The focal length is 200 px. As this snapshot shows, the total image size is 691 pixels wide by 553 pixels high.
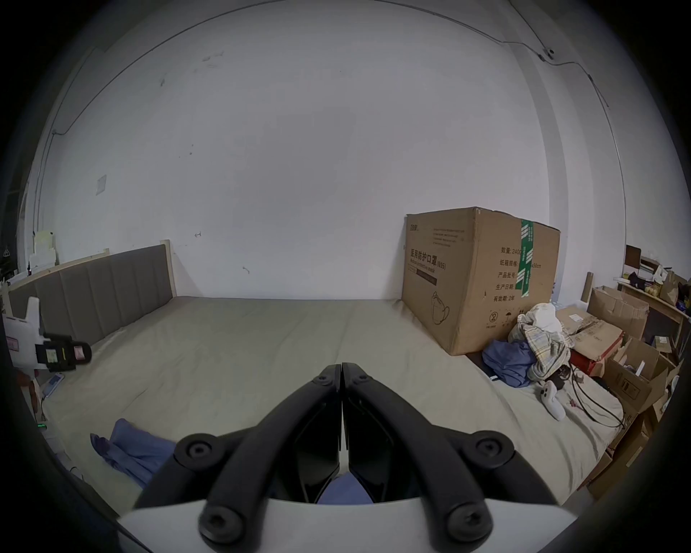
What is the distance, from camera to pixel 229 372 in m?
0.500

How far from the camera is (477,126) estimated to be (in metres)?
0.957

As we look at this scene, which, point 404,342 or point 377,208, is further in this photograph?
point 377,208

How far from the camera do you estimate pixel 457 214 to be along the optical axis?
60.5 cm

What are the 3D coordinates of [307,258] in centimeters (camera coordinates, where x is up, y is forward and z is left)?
(10.4, 112.7, 21.2)

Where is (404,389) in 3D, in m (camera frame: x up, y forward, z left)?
(-0.298, 0.478, -0.156)

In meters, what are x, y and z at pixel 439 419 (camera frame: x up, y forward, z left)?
(-0.328, 0.366, -0.217)

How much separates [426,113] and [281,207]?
1.067 m

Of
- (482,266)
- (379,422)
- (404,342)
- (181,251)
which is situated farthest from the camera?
(181,251)

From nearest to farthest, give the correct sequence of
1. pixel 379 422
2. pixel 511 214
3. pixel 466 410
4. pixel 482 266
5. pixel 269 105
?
pixel 379 422 < pixel 466 410 < pixel 482 266 < pixel 269 105 < pixel 511 214

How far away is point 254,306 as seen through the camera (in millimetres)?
1002

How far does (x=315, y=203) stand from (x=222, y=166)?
63.0cm

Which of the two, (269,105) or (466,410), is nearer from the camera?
(466,410)

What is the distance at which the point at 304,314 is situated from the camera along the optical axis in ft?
3.102

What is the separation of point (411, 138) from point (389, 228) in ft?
1.885

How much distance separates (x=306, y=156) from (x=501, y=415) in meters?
1.345

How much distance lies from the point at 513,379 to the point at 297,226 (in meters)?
1.163

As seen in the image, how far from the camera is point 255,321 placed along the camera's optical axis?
83.6 centimetres

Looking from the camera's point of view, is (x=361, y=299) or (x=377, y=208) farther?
(x=361, y=299)

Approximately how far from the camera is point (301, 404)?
6.7 centimetres

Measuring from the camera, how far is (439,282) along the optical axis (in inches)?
29.32

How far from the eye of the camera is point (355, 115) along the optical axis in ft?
3.084

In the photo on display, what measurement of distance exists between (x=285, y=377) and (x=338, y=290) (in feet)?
2.329
